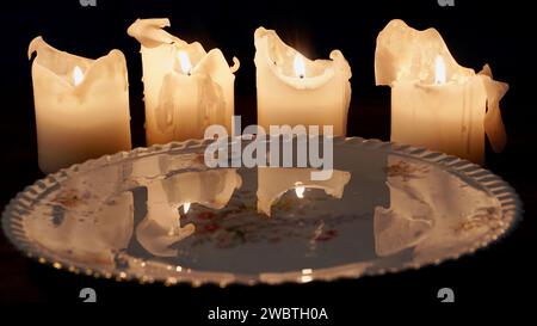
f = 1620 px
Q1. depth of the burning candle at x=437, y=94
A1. Approximately 111.8 centimeters.

